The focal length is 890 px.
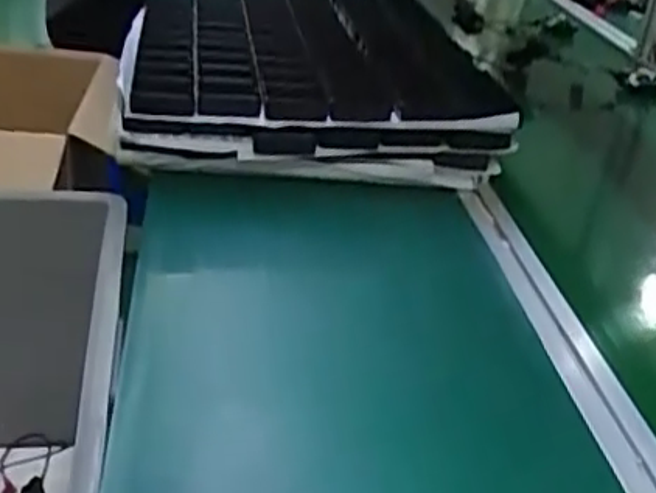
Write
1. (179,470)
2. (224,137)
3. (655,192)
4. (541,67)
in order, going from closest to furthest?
(179,470), (224,137), (541,67), (655,192)

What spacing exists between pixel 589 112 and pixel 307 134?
2.165ft

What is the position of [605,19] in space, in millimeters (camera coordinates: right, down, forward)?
(498, -408, 1591)

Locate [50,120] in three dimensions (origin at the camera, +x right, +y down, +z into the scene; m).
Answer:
(-0.398, -0.181, 1.268)

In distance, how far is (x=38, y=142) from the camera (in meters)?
1.270

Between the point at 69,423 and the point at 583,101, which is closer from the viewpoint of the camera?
the point at 69,423

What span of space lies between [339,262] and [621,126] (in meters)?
0.770

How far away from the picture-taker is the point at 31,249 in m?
0.752

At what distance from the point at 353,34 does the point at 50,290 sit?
444 mm

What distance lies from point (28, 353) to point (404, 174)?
0.396m

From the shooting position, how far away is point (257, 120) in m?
0.807

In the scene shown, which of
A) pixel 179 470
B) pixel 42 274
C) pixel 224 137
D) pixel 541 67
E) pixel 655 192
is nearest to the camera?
pixel 179 470

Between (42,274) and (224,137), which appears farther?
(224,137)

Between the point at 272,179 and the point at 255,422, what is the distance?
415 mm

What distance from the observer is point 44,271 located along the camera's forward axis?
0.756 metres

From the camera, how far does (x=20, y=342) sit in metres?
0.823

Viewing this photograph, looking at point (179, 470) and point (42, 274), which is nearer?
point (179, 470)

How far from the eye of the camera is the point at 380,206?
2.912ft

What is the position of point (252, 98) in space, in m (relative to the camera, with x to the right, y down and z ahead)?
(-0.069, -0.135, 0.809)

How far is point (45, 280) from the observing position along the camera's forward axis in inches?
30.02

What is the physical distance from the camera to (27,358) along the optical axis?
83.4 centimetres

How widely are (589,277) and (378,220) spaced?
0.854 m

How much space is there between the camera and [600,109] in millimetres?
1307
